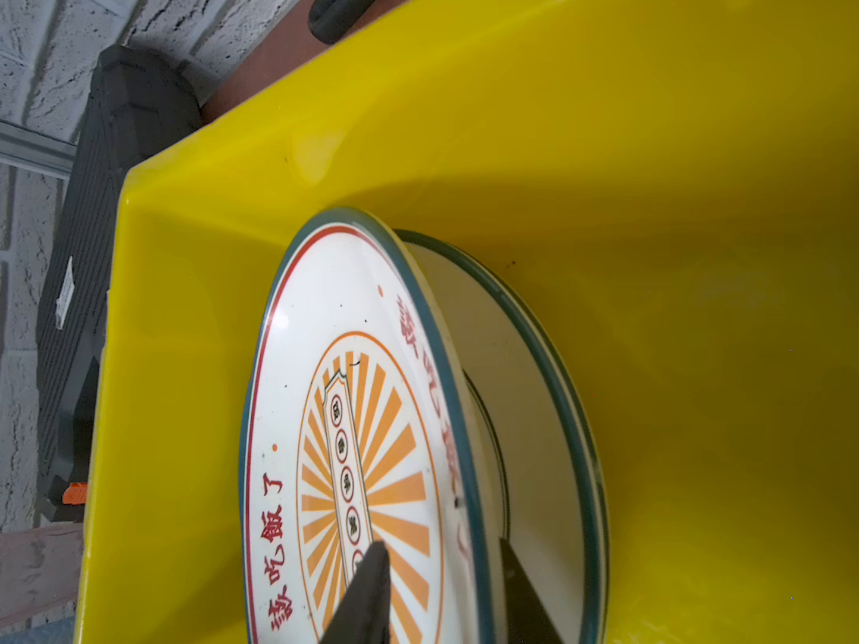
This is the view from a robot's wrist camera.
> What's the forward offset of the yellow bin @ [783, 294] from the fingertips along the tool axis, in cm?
roughly 3.5 cm
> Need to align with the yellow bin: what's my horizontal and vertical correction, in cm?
9.2 cm right, 4.9 cm up
